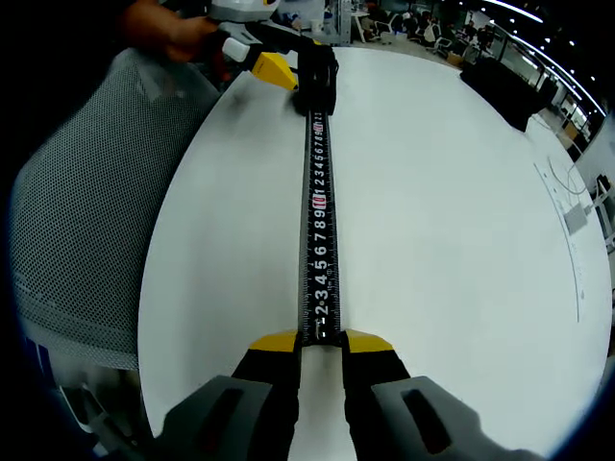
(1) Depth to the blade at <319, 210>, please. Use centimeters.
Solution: Around 14.7 cm
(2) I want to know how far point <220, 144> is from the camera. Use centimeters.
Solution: Around 21.0 cm
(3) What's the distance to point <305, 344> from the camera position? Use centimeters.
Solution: Around 10.9 cm
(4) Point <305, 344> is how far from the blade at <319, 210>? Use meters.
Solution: Around 0.091 m
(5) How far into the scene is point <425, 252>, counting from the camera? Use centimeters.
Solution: Around 14.4 cm
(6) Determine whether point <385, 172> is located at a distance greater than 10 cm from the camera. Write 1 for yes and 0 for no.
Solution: 1
